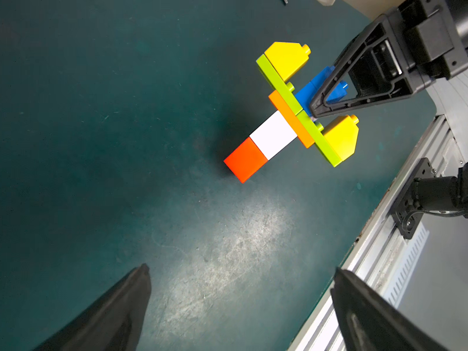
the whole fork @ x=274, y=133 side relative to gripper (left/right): right
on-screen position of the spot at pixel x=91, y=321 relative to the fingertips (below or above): below
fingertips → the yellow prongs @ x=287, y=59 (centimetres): 17
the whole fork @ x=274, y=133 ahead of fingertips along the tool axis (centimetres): 13
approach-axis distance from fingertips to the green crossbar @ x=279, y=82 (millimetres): 133
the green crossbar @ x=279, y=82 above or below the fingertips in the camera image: above
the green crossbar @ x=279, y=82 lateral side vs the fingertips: right
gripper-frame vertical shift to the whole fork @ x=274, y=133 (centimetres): up 3
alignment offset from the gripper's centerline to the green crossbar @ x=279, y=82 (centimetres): right 3 / up 7
